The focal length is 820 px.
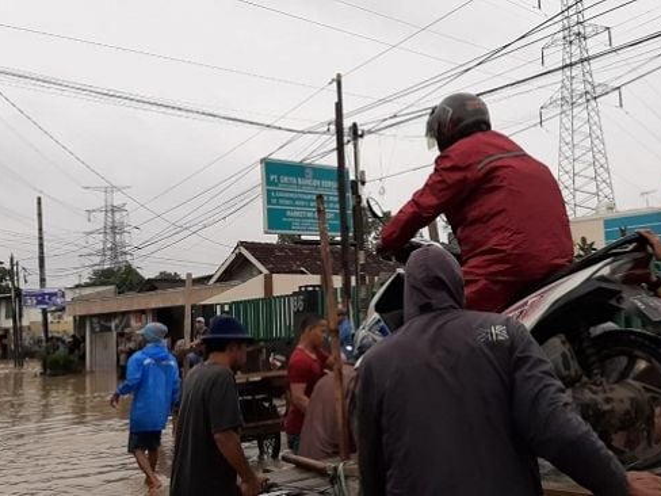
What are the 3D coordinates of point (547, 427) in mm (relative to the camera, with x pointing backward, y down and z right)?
(-2195, 486, 589)

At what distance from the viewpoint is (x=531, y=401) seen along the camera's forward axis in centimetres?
225

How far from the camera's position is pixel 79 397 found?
24.0 meters

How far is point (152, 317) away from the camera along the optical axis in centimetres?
3534

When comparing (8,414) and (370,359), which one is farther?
(8,414)

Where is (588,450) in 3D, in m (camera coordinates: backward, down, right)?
(-2.14, 0.54, 0.68)

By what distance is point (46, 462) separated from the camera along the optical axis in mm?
11830

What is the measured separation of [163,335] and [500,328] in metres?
7.16

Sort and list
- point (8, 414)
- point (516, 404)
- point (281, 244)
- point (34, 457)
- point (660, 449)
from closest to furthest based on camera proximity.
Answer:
point (516, 404) → point (660, 449) → point (34, 457) → point (8, 414) → point (281, 244)

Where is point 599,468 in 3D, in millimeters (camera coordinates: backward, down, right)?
(-2145, 585, 714)

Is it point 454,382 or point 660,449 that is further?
point 660,449

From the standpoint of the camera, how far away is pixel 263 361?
14192 millimetres

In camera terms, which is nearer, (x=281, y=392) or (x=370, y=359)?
(x=370, y=359)

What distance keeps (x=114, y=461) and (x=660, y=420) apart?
980cm

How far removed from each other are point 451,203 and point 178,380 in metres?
6.49

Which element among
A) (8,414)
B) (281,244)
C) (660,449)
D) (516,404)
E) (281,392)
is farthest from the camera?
(281,244)

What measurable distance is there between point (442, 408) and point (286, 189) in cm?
1798

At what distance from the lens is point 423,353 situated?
244 cm

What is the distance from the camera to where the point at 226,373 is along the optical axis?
456 centimetres

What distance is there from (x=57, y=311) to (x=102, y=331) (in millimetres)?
19967

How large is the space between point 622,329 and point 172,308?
3200cm

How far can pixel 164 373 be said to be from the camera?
8.99m

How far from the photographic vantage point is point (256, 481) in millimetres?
4340
